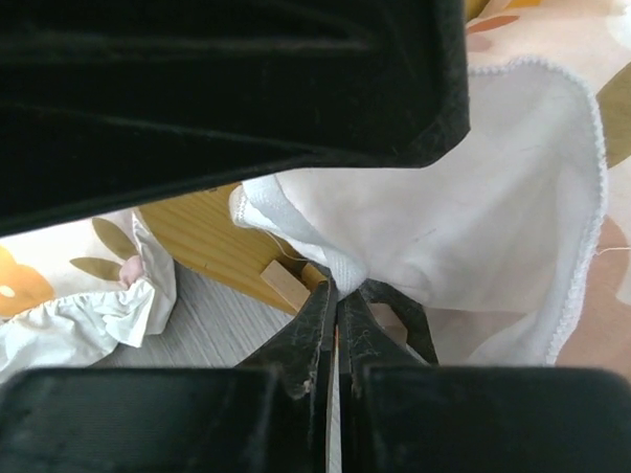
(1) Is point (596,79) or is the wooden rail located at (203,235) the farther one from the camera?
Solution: wooden rail located at (203,235)
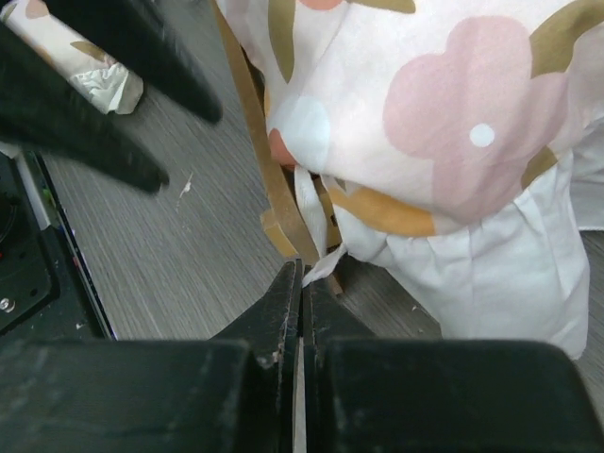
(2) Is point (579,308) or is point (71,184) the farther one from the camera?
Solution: point (71,184)
